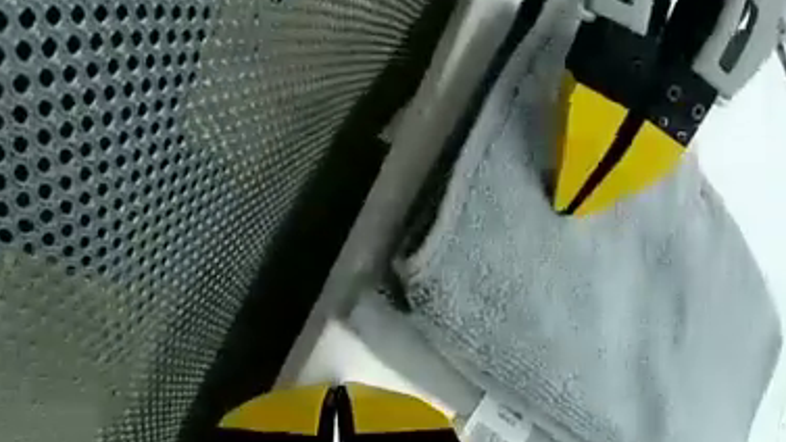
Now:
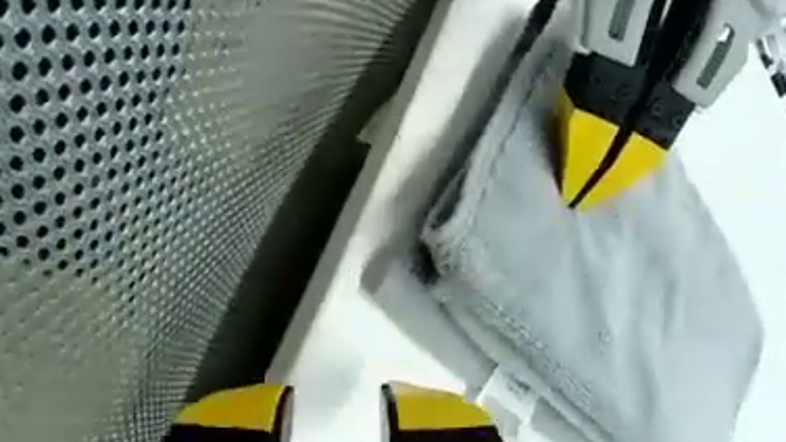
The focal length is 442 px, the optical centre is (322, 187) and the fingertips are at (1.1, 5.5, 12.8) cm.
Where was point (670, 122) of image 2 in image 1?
[689, 112]
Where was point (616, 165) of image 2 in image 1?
[622, 161]
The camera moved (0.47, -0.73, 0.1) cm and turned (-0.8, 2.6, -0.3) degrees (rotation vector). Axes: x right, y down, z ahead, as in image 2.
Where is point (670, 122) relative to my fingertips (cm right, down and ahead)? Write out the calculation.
In image 1: (689, 112)
Lens distortion: too large to triangulate
Estimated depth ≈ 12.3 cm
Right of the camera ≈ 12.7 cm
Down from the camera ≈ -2.4 cm
Offset = (right, down, depth) - fingertips = (12.7, -2.4, 12.3) - (1.1, 5.5, 12.8) = (11.6, -7.9, -0.5) cm
If I closed now, would that point be between the fingertips? no
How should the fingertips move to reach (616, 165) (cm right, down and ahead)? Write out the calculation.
In image 1: (622, 161)
Lens distortion: too large to triangulate
Estimated depth ≈ 13.9 cm
Right of the camera ≈ 11.0 cm
Down from the camera ≈ -0.8 cm
Offset = (right, down, depth) - fingertips = (11.0, -0.8, 13.9) - (1.1, 5.5, 12.8) = (9.9, -6.3, 1.1) cm
If I closed now, would that point be between the fingertips? no
